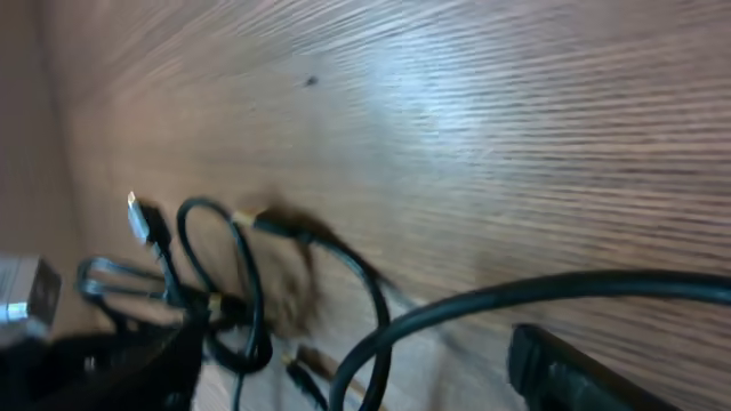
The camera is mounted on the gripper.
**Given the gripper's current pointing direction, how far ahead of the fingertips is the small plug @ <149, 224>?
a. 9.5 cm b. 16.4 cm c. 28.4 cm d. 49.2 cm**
a.

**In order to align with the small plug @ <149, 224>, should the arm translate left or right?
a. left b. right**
a.

